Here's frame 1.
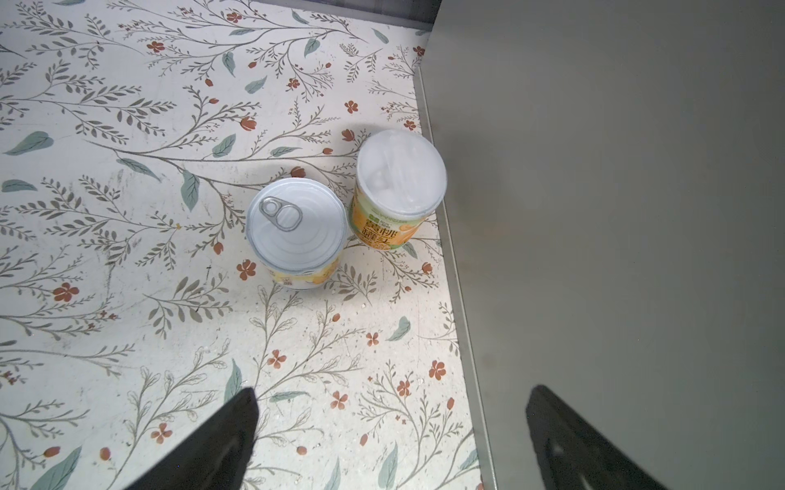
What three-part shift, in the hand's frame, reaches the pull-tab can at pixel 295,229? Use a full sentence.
Using the gripper's own axes, the move from the fingertips to the pull-tab can at pixel 295,229 is 72 mm to the left, 3 mm up and 133 mm forward.
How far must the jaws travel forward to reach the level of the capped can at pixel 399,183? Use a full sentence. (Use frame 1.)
The along-axis distance from the fingertips to the capped can at pixel 399,183 works out to 153 mm.
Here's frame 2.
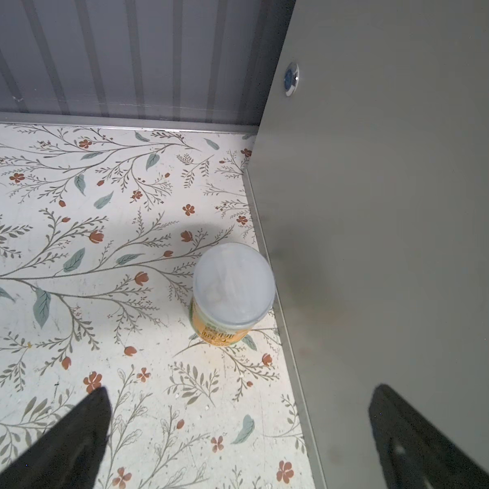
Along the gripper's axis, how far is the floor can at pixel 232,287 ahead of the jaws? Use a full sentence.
Looking down the gripper's axis, the fingertips are behind the floor can at pixel 232,287 by 140 mm.
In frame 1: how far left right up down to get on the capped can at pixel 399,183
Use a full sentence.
Centering the claw on the capped can at pixel 399,183 means moving it 8 mm to the right and 31 mm up.
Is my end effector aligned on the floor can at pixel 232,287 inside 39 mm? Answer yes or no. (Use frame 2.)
No
